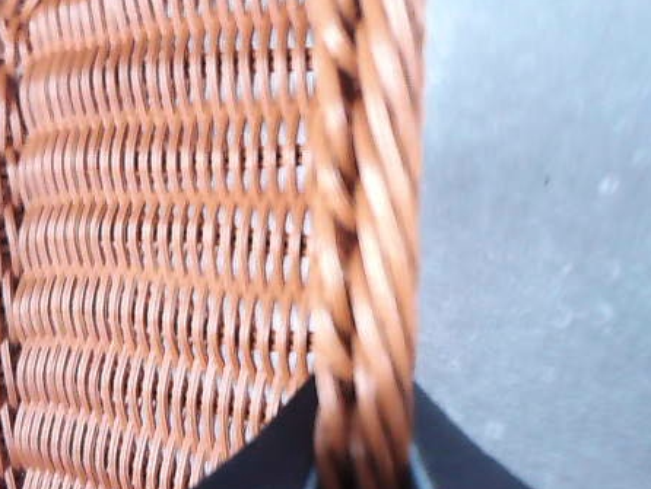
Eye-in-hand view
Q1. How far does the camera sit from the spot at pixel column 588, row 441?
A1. Roughly 366 millimetres

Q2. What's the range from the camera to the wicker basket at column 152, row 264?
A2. Roughly 207 millimetres

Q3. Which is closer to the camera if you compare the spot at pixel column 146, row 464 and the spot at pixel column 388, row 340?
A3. The spot at pixel column 388, row 340

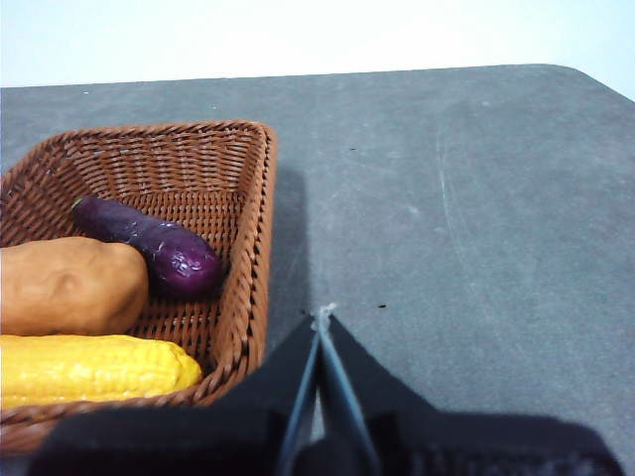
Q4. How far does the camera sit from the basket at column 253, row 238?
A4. Roughly 254 millimetres

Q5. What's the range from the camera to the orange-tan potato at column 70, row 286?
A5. Roughly 222 millimetres

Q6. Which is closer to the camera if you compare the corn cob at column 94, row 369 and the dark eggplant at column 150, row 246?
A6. The corn cob

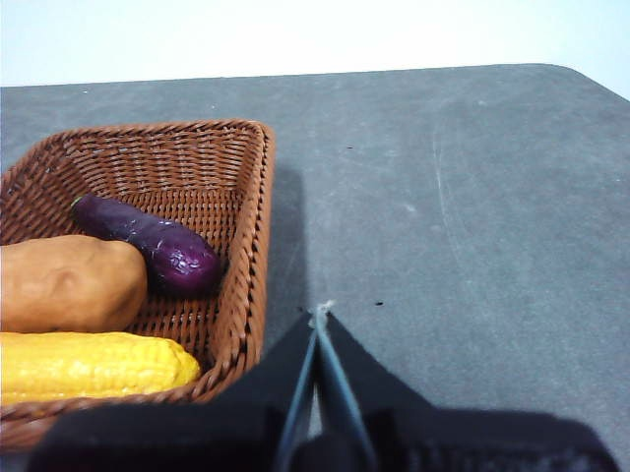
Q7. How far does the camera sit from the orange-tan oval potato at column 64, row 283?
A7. Roughly 221 millimetres

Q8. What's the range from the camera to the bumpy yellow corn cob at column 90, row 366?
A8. Roughly 197 millimetres

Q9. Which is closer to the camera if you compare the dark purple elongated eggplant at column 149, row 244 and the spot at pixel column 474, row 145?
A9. The dark purple elongated eggplant at column 149, row 244

